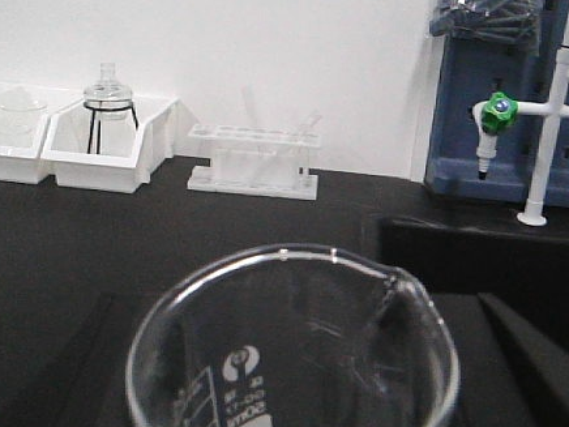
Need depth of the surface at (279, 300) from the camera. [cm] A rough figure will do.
13

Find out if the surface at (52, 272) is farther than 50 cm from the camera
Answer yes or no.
Yes

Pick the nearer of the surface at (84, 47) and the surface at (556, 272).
surface at (556, 272)

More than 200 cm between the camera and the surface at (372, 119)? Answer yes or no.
No

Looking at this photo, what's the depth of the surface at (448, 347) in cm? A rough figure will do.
10

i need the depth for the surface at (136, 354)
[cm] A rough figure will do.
10

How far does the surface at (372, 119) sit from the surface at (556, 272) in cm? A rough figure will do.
40

